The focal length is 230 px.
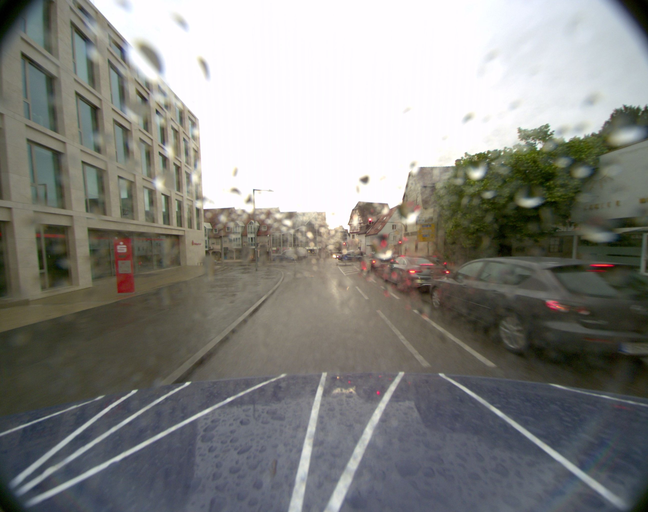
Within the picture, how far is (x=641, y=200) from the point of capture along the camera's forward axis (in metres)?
12.0

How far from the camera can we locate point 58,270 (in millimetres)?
11582

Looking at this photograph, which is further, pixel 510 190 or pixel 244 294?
pixel 510 190

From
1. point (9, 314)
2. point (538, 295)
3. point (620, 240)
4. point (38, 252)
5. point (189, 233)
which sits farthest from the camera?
point (189, 233)

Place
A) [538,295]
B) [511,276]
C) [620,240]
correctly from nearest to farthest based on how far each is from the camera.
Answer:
[538,295], [511,276], [620,240]

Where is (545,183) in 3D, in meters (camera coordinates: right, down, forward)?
(14.05, -4.77, 14.55)

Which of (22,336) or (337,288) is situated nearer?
(22,336)

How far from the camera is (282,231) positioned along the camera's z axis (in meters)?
54.2

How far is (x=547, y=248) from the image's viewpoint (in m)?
23.6

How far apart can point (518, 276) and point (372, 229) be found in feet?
205

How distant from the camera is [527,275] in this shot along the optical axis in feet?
11.3

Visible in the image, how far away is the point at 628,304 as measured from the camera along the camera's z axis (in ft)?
9.35

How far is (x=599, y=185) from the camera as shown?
14.0 m

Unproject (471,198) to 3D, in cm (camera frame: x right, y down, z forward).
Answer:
(1014, -412, 1574)

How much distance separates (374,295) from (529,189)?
13637 mm

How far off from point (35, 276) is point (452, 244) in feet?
87.2

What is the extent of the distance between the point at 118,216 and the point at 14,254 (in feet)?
21.3

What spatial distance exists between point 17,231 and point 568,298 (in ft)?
57.6

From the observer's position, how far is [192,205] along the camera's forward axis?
28.0 meters

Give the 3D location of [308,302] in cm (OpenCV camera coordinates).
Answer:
(-58, 153, 801)

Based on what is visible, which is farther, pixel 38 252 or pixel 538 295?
pixel 38 252

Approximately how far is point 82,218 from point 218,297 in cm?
1080

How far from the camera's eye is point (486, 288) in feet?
14.2
